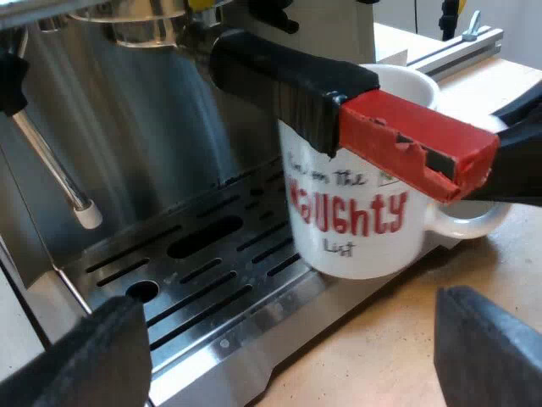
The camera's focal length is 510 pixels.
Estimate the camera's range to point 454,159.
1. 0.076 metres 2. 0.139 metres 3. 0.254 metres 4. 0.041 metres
2. 0.139 metres
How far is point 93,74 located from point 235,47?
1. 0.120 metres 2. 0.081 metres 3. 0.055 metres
1. 0.120 metres
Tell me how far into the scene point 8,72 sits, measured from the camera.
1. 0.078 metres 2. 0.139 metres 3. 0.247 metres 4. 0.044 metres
3. 0.247 metres
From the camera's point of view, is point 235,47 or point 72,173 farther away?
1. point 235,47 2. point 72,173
2. point 72,173
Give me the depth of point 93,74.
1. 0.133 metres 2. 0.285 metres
2. 0.285 metres
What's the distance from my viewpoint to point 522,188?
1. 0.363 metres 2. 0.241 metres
2. 0.241 metres
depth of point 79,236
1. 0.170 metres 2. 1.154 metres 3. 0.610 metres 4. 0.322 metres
4. 0.322 metres
